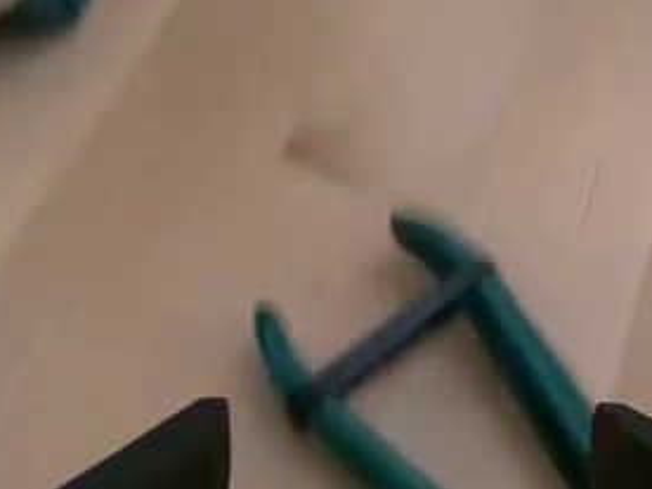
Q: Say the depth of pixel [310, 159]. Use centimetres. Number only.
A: 19.5
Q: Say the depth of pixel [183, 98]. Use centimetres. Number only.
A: 20.2
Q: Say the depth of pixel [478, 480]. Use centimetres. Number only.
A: 15.7
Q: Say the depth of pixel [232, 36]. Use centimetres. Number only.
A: 21.3
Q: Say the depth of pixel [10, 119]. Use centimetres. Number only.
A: 19.6
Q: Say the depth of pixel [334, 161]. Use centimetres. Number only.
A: 19.5
